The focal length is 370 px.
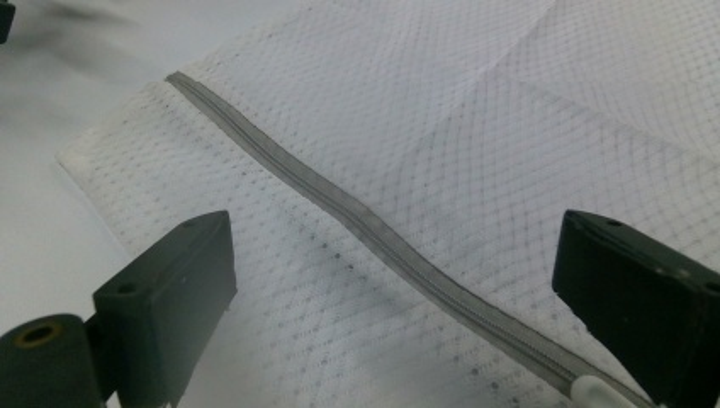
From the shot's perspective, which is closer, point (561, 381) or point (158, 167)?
point (561, 381)

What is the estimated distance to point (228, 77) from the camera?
214mm

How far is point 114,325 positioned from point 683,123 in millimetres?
239

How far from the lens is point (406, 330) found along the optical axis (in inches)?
5.34

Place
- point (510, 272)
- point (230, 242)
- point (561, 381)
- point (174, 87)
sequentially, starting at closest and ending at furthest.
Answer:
point (230, 242), point (561, 381), point (510, 272), point (174, 87)

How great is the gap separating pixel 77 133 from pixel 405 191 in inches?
6.86

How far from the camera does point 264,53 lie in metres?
0.22

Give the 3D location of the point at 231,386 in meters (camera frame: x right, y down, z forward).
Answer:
(-0.044, 0.064, 0.128)

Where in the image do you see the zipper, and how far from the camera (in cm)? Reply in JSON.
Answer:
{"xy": [365, 223], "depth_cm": 15.9}

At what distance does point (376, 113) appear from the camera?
0.19 m

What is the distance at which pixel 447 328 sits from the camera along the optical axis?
0.14 meters

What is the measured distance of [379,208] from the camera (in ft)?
0.54

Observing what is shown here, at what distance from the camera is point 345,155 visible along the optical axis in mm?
180

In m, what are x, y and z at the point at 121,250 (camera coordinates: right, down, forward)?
(-0.102, 0.020, 0.157)

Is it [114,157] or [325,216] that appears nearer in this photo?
[325,216]

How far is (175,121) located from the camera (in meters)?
0.19

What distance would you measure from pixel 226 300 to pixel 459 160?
124mm

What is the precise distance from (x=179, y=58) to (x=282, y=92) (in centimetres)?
7.4
